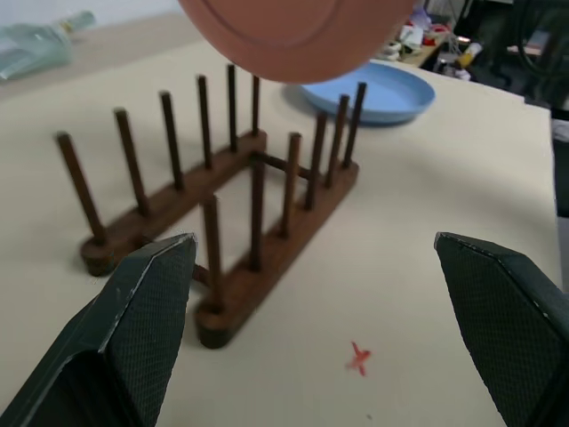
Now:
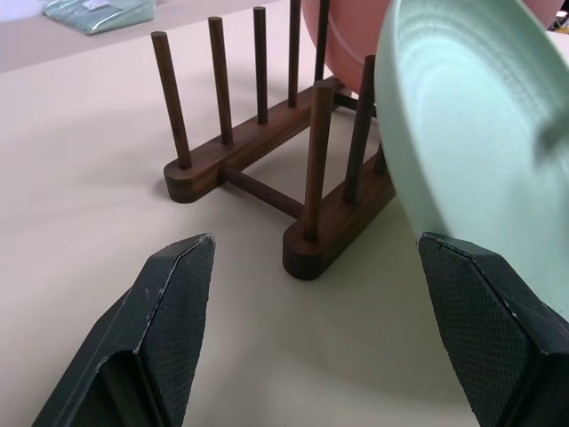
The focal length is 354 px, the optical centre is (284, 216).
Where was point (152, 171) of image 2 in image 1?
[67, 246]
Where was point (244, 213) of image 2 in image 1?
hidden
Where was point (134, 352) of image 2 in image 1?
on the gripper
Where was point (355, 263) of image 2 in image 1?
[261, 326]
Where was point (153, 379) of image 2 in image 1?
on the gripper
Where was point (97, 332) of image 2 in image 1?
on the gripper
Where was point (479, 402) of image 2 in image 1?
on the gripper
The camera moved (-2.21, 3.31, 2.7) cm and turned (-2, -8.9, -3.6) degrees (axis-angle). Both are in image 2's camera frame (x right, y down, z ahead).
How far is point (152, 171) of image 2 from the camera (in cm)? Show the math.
In image 1: (67, 246)
Lens distortion: small
Without the rotation = (67, 246) rotated by (2, 8.9, 3.6) degrees = (136, 221)
Shift in y = 221 - 171 = 50 px
Pixels from centre = 221 - 216 = 5 px
Depth = (focal length * move down - pixels from centre * move ahead) / shift = (354 * 3.31 - 5 * 2.7) / 50 = (1171.74 - 13.5) / 50 = 1158.24 / 50 = 23.2 cm
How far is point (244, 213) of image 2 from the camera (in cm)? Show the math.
In image 1: hidden, so can't triangulate
Depth: about 21.0 cm
